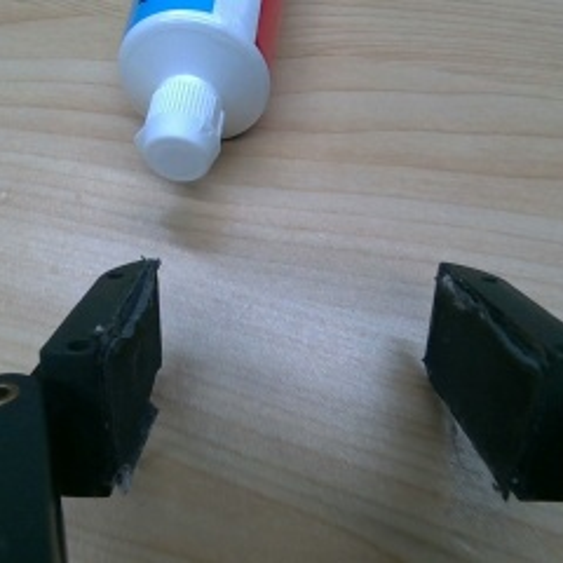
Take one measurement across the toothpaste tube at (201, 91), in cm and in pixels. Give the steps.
Actual size ≈ 3.5 cm
Endpoints: (125, 91), (268, 91)
Size in the image = 268 - 125 = 143 px
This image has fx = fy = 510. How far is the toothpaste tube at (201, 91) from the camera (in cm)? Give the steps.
Depth = focal length · actual size / size in the image = 510 · 3.5 / 143 = 12.5 cm
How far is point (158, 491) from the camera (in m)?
0.102
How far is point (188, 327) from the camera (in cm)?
11.8
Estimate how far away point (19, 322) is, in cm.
11.9
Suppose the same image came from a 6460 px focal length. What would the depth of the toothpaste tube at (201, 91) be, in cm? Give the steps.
Depth = focal length · actual size / size in the image = 6460 · 3.5 / 143 = 158.1 cm
